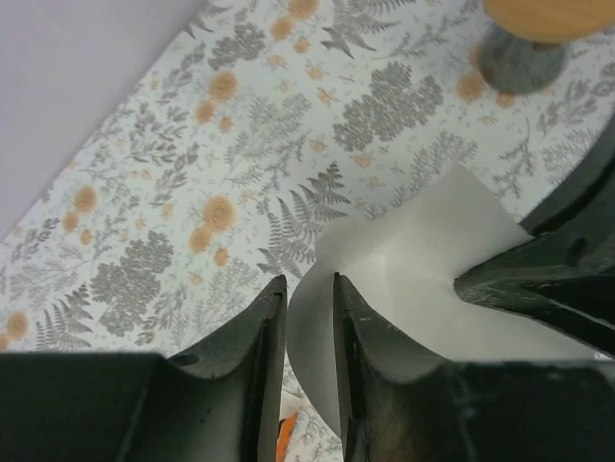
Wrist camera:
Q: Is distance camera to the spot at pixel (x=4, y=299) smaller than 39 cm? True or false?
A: False.
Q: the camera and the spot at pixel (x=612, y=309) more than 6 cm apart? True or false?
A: True.
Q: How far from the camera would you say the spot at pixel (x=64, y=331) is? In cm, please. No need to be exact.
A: 56 cm.
